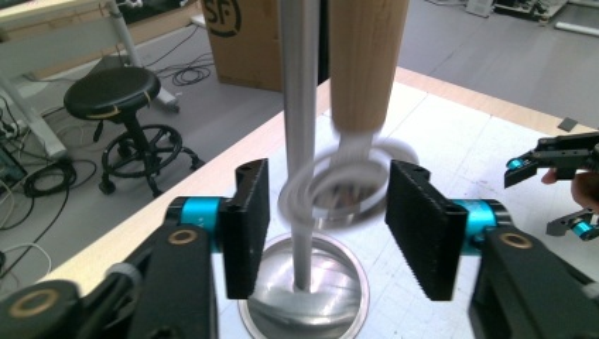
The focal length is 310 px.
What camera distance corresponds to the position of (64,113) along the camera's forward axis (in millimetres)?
1716

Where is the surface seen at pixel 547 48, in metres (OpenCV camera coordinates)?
(1.754, -0.858, 2.155)

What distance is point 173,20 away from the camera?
246.7 cm

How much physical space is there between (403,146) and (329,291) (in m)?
0.288

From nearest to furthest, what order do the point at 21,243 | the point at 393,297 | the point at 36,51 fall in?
the point at 393,297 → the point at 21,243 → the point at 36,51

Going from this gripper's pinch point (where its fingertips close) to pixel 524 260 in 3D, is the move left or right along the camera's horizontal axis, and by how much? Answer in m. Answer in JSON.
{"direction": "right", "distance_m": 0.035}

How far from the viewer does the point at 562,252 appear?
1.243ft

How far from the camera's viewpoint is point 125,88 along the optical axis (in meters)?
1.043

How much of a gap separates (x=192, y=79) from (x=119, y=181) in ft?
2.859

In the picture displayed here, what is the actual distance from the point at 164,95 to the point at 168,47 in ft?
2.598

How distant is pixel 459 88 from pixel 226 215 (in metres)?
0.730

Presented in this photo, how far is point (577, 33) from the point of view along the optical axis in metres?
2.327

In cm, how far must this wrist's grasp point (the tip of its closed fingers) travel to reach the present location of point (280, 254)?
27.4

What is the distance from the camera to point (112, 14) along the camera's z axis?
61.16 inches

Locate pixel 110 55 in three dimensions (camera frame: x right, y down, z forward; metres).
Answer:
(-1.325, -0.800, 2.134)

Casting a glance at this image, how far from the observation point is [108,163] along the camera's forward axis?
1220mm

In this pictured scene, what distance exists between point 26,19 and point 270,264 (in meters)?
1.398

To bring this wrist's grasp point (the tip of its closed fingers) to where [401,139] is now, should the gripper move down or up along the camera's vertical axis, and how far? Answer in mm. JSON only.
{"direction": "up", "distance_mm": 61}

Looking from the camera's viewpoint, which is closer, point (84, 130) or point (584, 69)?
point (84, 130)

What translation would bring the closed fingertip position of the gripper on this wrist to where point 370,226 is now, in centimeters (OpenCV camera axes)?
(8.5, 6.8, 29.3)

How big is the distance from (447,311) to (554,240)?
188 millimetres

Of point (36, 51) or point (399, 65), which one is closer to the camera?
point (36, 51)

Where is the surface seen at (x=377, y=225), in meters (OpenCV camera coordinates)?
(0.104, 0.074, 0.409)

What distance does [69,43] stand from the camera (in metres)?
1.547

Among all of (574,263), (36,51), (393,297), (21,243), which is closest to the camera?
(393,297)

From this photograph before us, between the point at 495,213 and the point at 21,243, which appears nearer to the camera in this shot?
the point at 495,213

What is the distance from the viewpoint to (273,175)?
47.6cm
